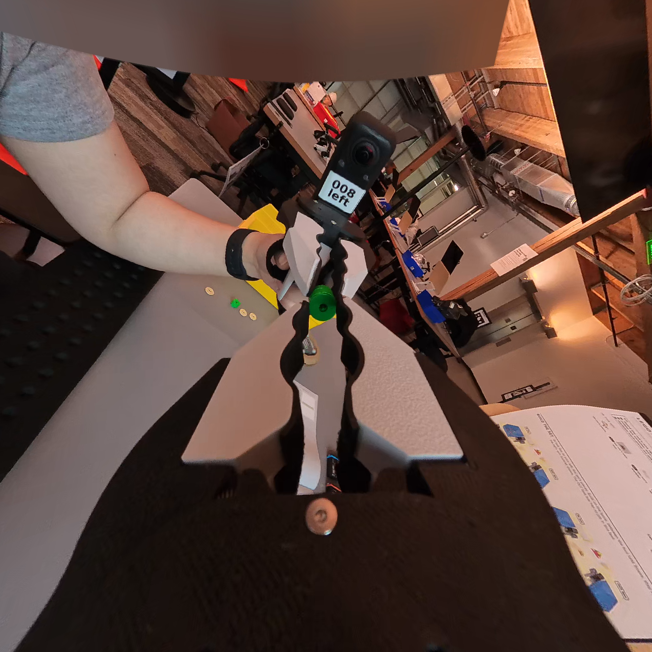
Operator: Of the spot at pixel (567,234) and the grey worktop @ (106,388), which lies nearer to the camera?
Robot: The grey worktop @ (106,388).
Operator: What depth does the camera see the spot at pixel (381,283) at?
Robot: 367.5 cm.
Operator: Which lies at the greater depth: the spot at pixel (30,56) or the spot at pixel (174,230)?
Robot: The spot at pixel (174,230).
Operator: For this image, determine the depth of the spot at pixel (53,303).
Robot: 30.2 cm.
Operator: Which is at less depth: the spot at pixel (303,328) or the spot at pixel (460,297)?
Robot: The spot at pixel (303,328).
